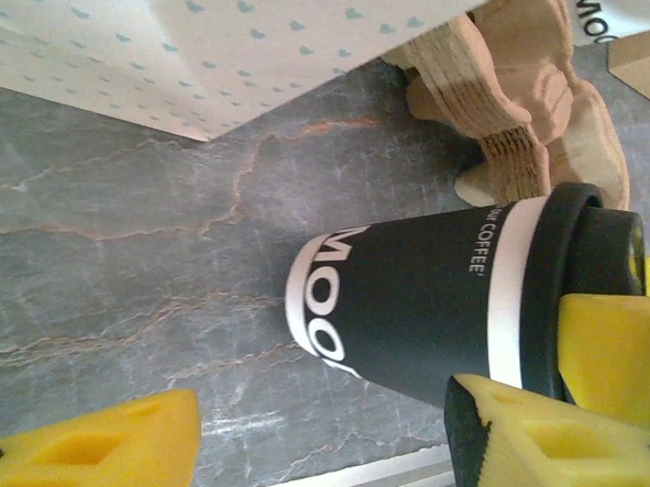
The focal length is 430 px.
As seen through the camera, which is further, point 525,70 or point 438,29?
point 525,70

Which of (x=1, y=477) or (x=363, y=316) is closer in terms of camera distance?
(x=1, y=477)

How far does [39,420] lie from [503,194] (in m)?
0.238

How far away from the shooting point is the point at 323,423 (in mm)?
225

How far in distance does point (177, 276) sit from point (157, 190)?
37 millimetres

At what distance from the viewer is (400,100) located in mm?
262

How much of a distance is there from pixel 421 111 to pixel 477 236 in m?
0.144

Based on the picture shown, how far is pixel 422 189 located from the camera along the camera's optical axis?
27.2 centimetres

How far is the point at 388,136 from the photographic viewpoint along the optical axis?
25.5 centimetres

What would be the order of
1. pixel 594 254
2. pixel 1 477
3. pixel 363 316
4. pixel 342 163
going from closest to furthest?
pixel 1 477
pixel 594 254
pixel 363 316
pixel 342 163

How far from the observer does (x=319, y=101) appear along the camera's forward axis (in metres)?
0.225

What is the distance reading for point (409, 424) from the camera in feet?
0.860

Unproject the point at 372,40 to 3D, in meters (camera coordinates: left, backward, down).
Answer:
(-0.011, -0.095, -0.045)

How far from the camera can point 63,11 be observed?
0.091 metres

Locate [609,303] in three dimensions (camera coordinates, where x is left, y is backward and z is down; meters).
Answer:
(-0.064, -0.098, 0.014)

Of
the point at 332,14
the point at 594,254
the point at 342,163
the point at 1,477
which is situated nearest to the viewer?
the point at 1,477

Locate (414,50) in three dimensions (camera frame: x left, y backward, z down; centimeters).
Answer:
(-4.2, -20.5, -9.2)

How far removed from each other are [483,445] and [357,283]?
0.295 ft

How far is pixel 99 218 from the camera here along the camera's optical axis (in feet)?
0.535

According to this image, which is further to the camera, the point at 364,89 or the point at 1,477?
the point at 364,89

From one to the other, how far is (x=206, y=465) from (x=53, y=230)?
11.7 centimetres

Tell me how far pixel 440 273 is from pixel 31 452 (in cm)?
11.1

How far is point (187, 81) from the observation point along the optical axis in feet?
0.395
